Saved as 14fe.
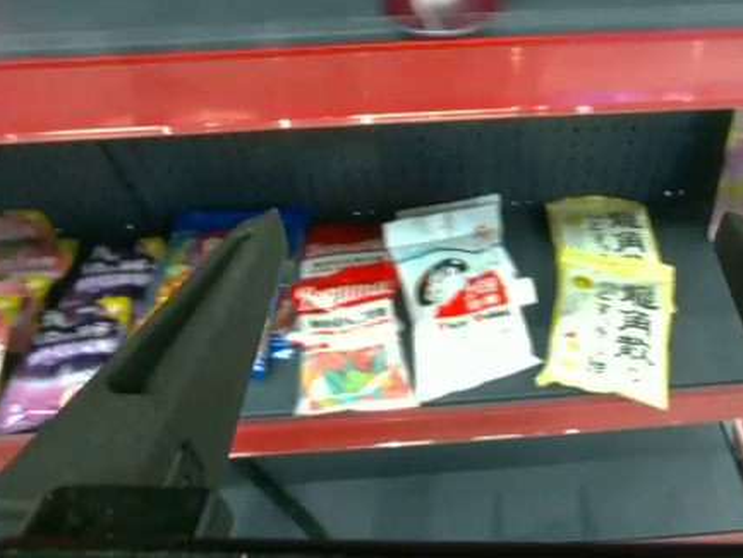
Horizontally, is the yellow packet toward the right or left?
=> Right
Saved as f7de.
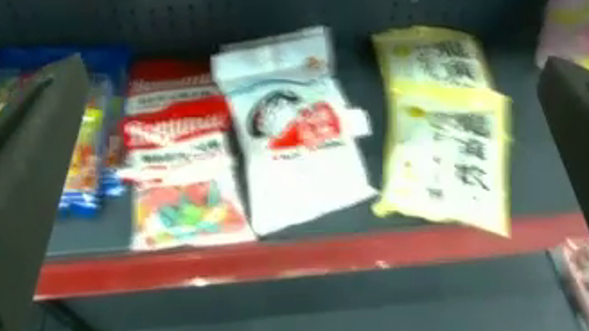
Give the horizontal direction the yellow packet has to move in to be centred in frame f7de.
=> Left
